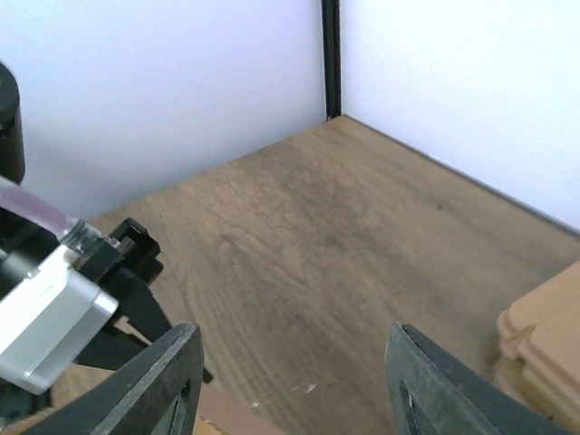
Input: From the camera's viewpoint, is the spot at column 512, row 343 closer in than the spot at column 138, row 188?
Output: Yes.
Input: The spot at column 400, row 279 — depth? Report lengths in inches.
Output: Approximately 19.3 in.
Input: What's the distance from my viewpoint to the spot at column 532, row 60? Report lengths in inches.
Output: Approximately 19.0 in.
Input: What depth does the camera see the spot at column 377, row 330 at? Report lengths in inches.
Output: Approximately 17.3 in.
Input: Let me know the depth of the spot at column 434, row 159. Report lengths in inches.
Output: Approximately 27.9 in.
